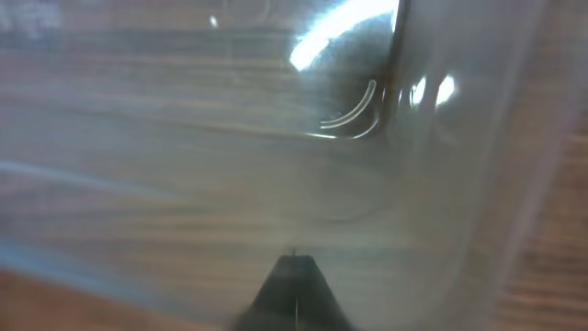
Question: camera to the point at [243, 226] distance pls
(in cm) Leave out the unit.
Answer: 16.9

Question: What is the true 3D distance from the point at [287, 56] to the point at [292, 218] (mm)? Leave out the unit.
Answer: 81

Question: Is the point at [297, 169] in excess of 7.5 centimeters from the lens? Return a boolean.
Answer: True

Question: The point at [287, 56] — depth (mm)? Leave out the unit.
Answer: 134

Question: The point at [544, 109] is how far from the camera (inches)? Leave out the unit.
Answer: 4.6

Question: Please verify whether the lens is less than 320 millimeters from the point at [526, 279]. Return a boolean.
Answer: True

